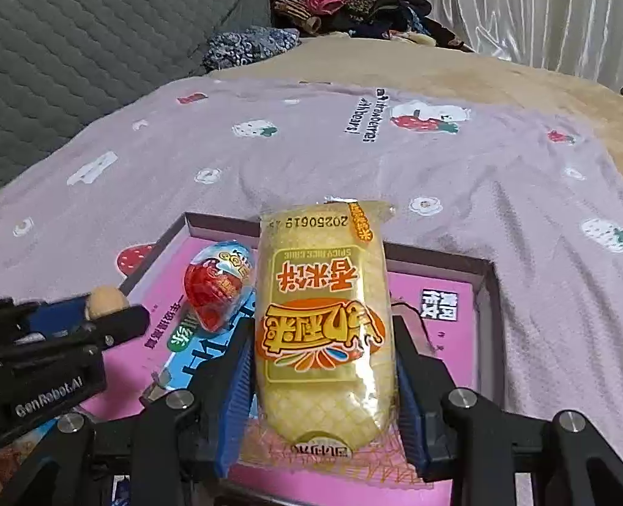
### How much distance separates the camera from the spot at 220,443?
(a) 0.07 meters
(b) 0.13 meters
(a)

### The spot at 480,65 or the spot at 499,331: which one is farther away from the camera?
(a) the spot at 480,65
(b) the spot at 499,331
(a)

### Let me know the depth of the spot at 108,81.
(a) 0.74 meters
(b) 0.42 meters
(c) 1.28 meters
(a)

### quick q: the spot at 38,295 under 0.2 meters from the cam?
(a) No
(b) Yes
(a)

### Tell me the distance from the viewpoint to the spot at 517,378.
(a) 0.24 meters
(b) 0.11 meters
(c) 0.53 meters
(a)

